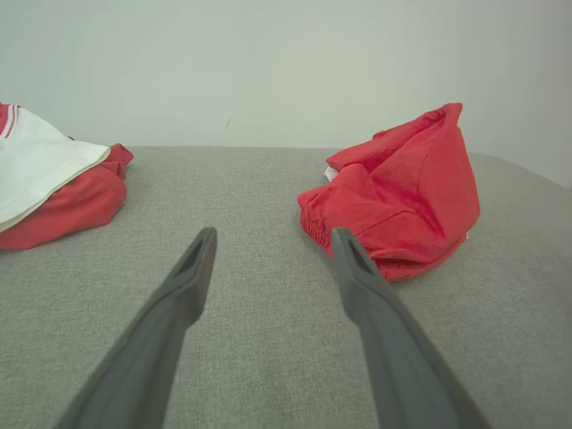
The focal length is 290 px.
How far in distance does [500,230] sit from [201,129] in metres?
0.54

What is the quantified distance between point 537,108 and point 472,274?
805 millimetres

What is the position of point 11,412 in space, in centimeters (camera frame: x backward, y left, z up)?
(-13.6, 14.8, -10.6)

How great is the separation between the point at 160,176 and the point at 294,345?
0.26 metres

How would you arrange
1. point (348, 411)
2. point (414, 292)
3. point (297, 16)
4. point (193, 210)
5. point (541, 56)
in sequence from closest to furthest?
point (348, 411) < point (414, 292) < point (193, 210) < point (297, 16) < point (541, 56)

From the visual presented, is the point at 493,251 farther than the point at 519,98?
No

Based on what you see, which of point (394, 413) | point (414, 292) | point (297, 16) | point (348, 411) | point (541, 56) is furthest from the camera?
point (541, 56)

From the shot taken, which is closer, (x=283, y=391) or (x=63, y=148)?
(x=283, y=391)

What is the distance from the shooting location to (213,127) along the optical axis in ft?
1.99

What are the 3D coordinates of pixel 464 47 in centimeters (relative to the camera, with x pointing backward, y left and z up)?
(-66.3, -39.8, 37.2)

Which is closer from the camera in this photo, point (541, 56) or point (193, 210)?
point (193, 210)

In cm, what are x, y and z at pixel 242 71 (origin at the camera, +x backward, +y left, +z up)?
(-56.8, 8.5, 27.8)

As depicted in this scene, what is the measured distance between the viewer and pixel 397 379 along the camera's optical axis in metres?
0.06

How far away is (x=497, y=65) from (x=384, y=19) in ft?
1.09

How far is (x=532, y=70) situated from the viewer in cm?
73.7

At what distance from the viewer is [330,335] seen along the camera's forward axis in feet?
0.67

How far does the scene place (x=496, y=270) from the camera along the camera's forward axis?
0.944ft

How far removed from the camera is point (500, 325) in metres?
0.24

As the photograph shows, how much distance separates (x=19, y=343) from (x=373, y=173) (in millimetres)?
327

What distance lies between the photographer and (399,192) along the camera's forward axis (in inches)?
10.89

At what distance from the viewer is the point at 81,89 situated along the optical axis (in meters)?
0.51

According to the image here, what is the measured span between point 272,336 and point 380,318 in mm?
142

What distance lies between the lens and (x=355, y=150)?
341mm
